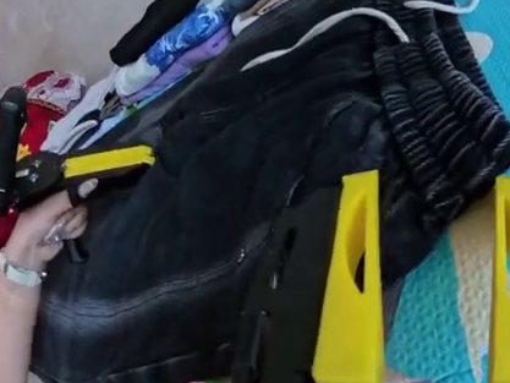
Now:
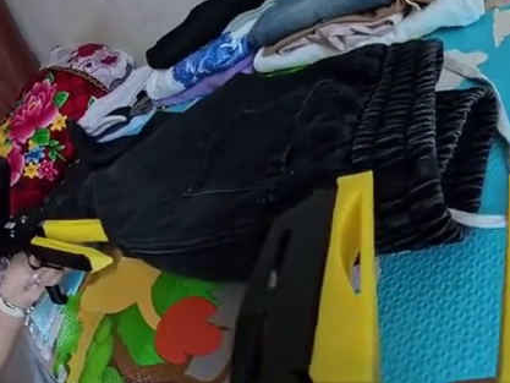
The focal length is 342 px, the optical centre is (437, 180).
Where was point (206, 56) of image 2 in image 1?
[183, 31]
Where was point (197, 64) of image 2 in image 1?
[174, 40]
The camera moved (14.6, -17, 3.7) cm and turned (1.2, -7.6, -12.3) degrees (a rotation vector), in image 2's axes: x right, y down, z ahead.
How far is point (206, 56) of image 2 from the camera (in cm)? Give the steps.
In image 1: (183, 31)
Lens distortion: too large to triangulate
Depth by eye ≈ 75.2 cm
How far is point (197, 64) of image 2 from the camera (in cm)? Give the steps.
In image 1: (174, 40)
Lens distortion: too large to triangulate
Depth by eye ≈ 76.5 cm
